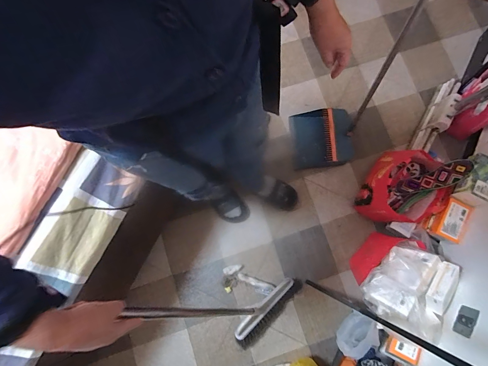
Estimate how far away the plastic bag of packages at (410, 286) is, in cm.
94.4
